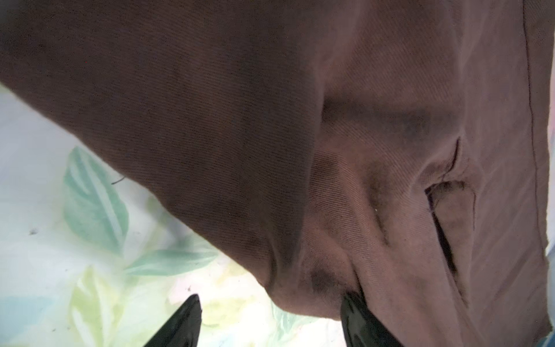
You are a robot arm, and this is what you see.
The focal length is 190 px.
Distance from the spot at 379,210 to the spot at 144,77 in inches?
5 inches
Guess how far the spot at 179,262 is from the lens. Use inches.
4 inches
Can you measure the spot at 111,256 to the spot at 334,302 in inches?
5 inches
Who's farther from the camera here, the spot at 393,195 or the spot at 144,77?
the spot at 393,195
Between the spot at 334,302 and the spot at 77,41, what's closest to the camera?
the spot at 77,41
